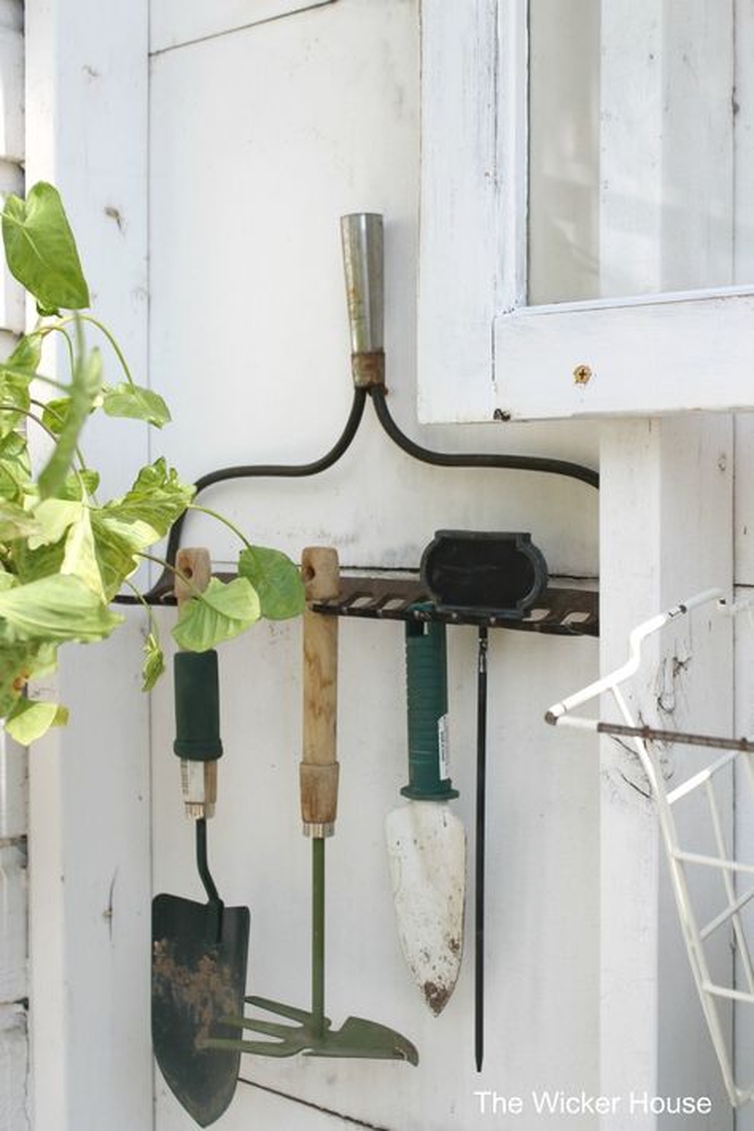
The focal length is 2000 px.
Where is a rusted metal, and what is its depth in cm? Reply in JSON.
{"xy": [414, 592], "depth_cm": 147.7}
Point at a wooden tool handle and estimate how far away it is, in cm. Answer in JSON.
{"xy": [320, 695], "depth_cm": 150.4}
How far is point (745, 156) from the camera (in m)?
1.334
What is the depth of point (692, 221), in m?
1.283
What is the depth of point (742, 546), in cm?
135.7
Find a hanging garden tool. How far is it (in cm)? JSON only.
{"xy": [492, 597], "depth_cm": 140.8}
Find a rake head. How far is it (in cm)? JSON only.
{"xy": [315, 1036], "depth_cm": 152.2}
